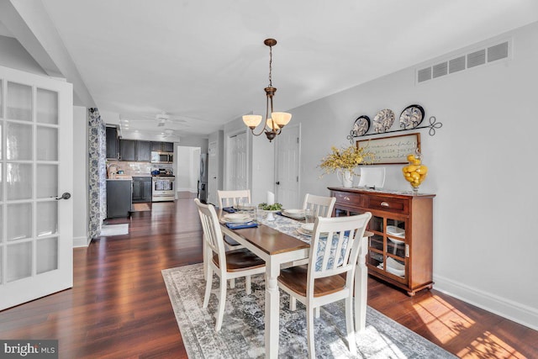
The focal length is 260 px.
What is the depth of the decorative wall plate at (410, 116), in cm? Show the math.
Edge pixels: (399, 116), (424, 116)
Actual size: about 28.4 cm
Apparent size = 424 - 399 = 25 px
Depth = focal length * actual size / apparent size = 260 * 28.4 / 25 = 295.4 cm
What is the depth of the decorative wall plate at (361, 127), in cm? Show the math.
Edge pixels: (361, 115), (361, 136)
Actual size: about 28.4 cm
Apparent size = 136 - 115 = 21 px
Depth = focal length * actual size / apparent size = 260 * 28.4 / 21 = 351.6 cm
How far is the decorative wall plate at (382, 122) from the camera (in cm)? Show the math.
Edge pixels: (383, 109), (383, 133)
Actual size: about 30.0 cm
Apparent size = 133 - 109 = 24 px
Depth = focal length * actual size / apparent size = 260 * 30.0 / 24 = 325.0 cm
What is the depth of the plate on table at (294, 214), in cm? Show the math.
Edge pixels: (282, 213), (304, 214)
Actual size: about 21.8 cm
Apparent size = sqrt((304 - 282)^2 + (214 - 213)^2) = 22 px
Depth = focal length * actual size / apparent size = 260 * 21.8 / 22 = 257.6 cm
